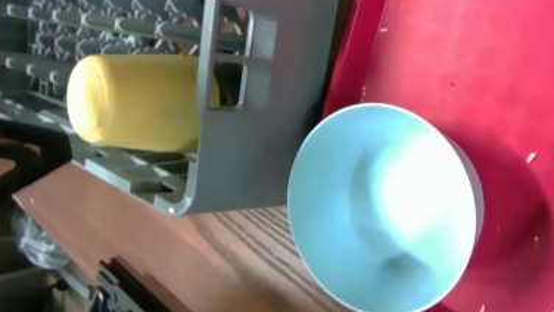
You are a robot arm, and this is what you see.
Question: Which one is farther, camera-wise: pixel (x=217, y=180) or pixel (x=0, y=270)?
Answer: pixel (x=0, y=270)

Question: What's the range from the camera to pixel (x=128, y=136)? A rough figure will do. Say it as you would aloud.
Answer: three hundred sixteen millimetres

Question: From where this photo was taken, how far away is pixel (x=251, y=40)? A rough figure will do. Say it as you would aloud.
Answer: two hundred ninety-six millimetres

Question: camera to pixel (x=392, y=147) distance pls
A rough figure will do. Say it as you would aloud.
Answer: two hundred ninety-eight millimetres

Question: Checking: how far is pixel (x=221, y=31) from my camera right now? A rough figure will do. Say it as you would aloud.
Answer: two hundred eighty-seven millimetres

